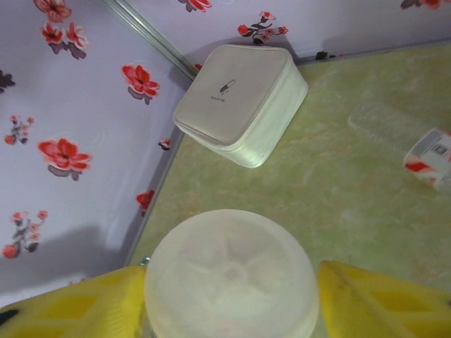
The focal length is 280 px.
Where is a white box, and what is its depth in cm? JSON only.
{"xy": [237, 109], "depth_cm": 53.1}
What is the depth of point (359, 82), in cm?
49.9
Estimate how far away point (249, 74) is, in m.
0.55
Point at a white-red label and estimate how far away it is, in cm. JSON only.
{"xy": [428, 160], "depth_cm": 32.8}
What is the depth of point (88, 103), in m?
0.66
